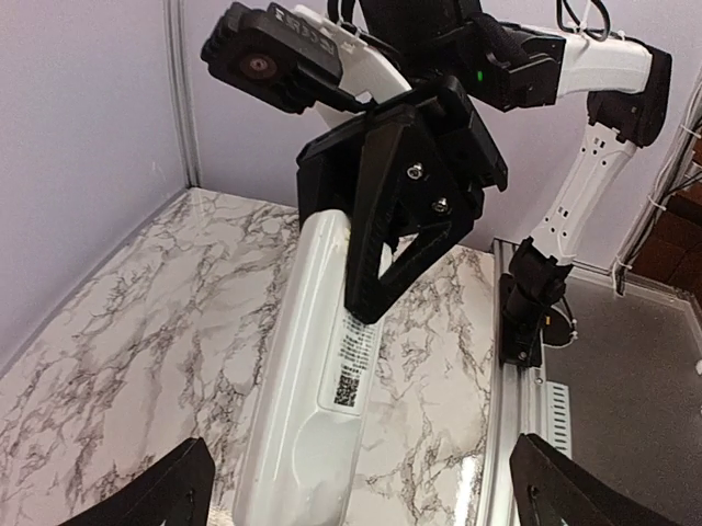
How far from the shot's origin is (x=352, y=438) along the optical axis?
12.8 cm

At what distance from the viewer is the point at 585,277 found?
2.214 ft

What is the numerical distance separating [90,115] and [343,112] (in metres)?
0.613

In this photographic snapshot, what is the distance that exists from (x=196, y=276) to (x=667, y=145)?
891mm

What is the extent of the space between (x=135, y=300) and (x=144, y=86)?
436 millimetres

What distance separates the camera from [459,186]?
0.170 meters

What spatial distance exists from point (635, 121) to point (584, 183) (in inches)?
4.27

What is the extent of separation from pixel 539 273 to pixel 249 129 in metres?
0.643

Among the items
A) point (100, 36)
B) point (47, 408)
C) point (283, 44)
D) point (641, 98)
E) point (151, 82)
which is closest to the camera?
point (283, 44)

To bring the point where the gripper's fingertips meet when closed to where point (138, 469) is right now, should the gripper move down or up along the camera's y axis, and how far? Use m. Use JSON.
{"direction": "down", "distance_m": 0.185}

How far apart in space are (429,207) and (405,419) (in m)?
0.352

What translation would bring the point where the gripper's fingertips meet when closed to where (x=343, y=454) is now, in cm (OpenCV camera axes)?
(-0.6, 1.4, 3.1)

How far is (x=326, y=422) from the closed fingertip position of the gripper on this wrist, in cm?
3.0

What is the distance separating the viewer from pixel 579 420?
1.431 feet

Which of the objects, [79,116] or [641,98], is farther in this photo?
[79,116]

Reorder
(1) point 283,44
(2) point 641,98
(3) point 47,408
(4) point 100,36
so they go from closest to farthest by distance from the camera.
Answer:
(1) point 283,44 < (2) point 641,98 < (3) point 47,408 < (4) point 100,36

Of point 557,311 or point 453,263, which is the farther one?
point 453,263

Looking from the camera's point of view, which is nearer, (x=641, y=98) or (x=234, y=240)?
(x=641, y=98)

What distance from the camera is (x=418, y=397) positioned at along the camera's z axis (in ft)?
1.523

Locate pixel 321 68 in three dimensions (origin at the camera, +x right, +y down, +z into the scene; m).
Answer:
(-0.014, -0.079, 0.130)

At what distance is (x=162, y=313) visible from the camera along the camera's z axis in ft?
1.739

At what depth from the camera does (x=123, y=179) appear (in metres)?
0.633

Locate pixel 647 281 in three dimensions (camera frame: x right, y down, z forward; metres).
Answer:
(0.676, 0.024, 0.682)

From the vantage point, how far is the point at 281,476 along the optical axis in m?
0.107

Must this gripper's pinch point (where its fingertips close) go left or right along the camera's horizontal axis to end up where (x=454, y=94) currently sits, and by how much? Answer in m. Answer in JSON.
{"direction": "right", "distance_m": 0.040}

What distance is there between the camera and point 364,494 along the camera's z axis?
14.28 inches

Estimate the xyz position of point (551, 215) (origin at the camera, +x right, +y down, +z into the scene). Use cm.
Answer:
(26.3, -7.5, 45.4)
